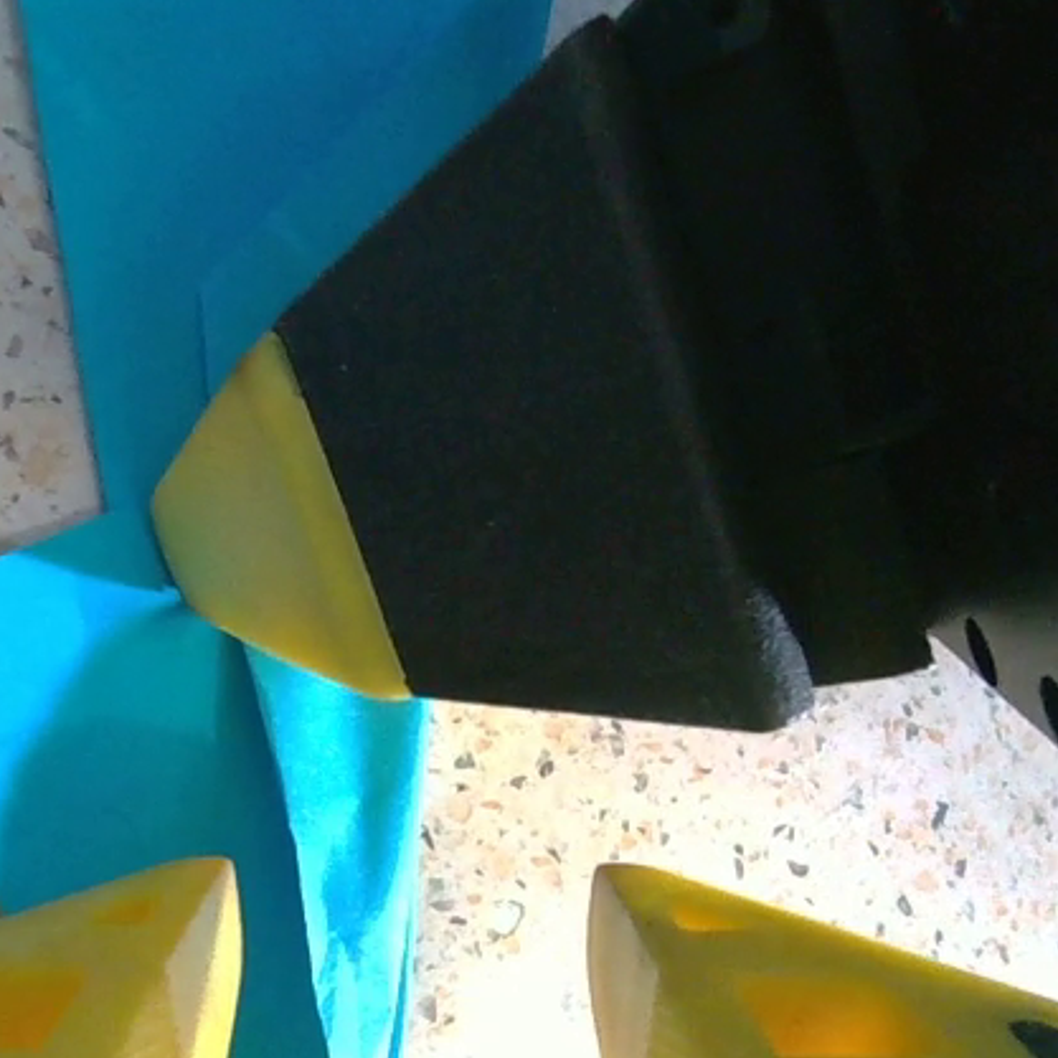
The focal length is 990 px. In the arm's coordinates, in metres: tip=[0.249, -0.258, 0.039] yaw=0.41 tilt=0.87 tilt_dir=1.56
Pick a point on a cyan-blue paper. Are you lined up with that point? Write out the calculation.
Cyan-blue paper: at (242, 100)
Where the gripper would land if lowered vertically: (309, 903)
Gap right in the picture ~ -0.015 m
Gap up in the picture ~ 0.109 m
Picture right, in the arm's axes = (cos(yaw), sin(yaw)) = (cos(0.41), sin(0.41)) = (0.917, 0.399)
Picture up, in the arm's axes = (-sin(yaw), cos(yaw)) = (-0.399, 0.917)
Move = gap right * picture right + gap up * picture up = -0.015 * (0.917, 0.399) + 0.109 * (-0.399, 0.917) = (-0.057, 0.094) m
Goal = tip + move = (0.249, -0.258) + (-0.057, 0.094) = (0.192, -0.164) m
Length of the move = sqrt((-0.057)**2 + 0.094**2) = 0.110 m
Lined up (within 0.02 m)? 0.110 >= 0.02, so no
